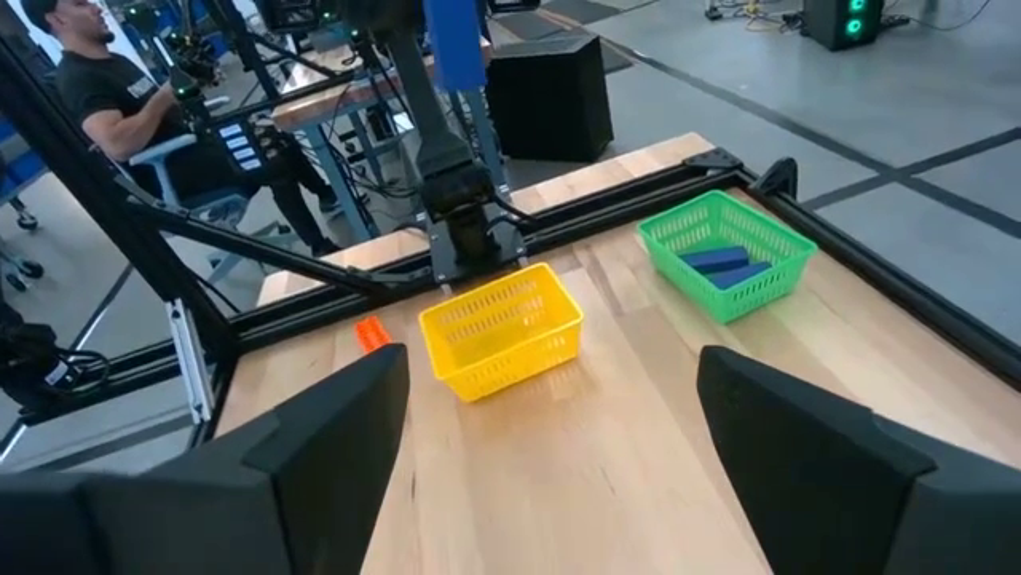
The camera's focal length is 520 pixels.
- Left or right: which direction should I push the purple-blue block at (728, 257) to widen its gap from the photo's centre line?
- right
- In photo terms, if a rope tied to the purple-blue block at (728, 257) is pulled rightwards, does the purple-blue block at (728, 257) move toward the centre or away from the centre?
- away from the centre
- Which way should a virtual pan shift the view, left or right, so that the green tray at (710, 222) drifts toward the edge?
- left
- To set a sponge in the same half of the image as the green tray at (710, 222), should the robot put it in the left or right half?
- right
